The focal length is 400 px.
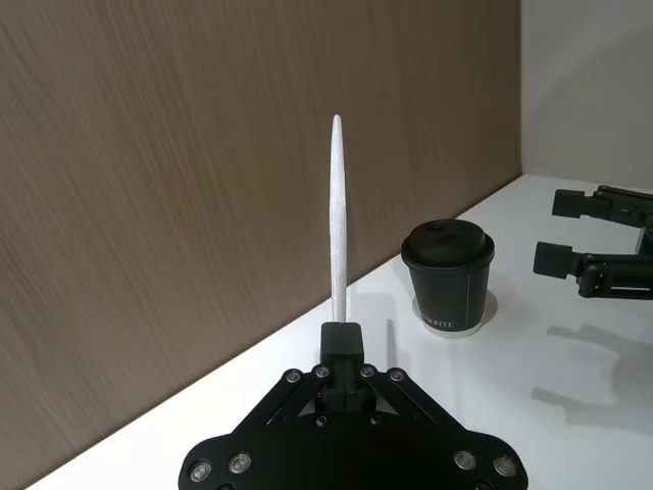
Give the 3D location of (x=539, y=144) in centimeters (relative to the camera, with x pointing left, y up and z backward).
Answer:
(-38.6, 18.5, -72.0)

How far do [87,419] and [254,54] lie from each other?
0.390 metres

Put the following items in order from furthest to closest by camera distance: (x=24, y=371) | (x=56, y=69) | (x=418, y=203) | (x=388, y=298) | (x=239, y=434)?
1. (x=418, y=203)
2. (x=388, y=298)
3. (x=24, y=371)
4. (x=56, y=69)
5. (x=239, y=434)

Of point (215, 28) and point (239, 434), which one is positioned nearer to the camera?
point (239, 434)

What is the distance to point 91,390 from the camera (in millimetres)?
378

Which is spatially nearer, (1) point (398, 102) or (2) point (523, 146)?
(1) point (398, 102)

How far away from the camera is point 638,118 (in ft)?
1.966

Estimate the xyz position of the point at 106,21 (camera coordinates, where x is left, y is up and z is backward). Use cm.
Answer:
(17.3, 17.8, -31.4)

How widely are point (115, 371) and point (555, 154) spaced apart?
74.8cm

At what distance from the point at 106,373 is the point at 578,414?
41.8 cm

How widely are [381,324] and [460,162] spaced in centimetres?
32.7

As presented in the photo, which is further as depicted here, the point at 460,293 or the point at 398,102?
the point at 398,102

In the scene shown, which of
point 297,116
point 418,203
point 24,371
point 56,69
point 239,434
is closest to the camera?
point 239,434

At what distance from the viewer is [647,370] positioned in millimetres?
343

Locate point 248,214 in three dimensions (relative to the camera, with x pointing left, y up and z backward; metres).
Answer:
(0.083, 0.035, -0.434)

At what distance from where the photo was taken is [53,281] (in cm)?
33.7

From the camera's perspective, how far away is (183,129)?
37.0 centimetres

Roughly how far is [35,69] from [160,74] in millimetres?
91

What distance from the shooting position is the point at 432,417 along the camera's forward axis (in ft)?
0.438

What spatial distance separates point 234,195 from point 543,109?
22.64 inches

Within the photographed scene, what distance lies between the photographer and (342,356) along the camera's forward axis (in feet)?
0.526

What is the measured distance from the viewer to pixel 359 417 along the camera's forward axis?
4.91 inches

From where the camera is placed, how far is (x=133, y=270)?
375 millimetres
